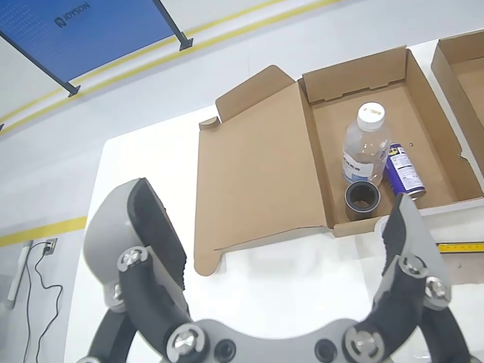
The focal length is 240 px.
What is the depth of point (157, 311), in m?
0.070
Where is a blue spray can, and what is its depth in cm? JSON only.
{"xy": [406, 172], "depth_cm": 37.3}
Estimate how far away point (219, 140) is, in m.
0.549
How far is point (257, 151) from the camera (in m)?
0.477
